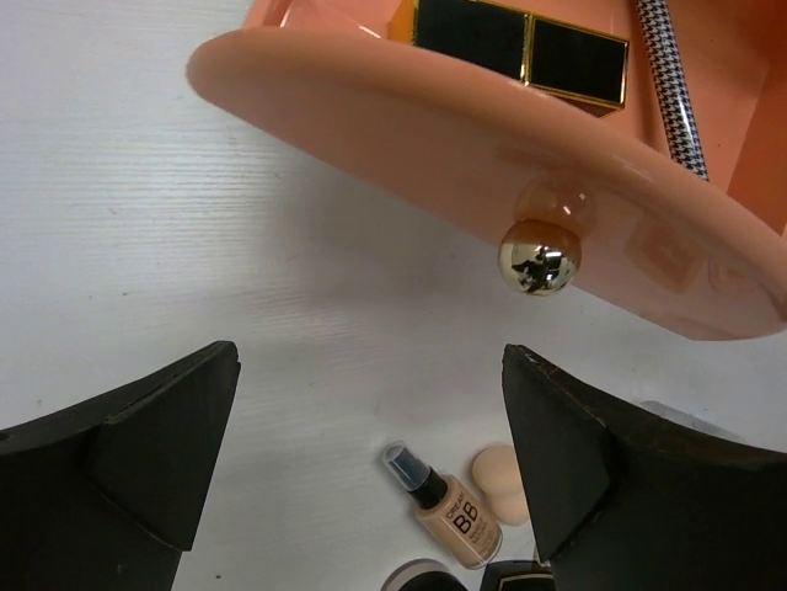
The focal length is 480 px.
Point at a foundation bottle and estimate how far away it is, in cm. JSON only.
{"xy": [449, 511], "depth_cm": 30.3}
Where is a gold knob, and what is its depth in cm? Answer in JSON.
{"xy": [539, 257], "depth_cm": 13.2}
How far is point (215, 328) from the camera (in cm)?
29.7
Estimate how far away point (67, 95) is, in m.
0.278
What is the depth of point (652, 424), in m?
0.085
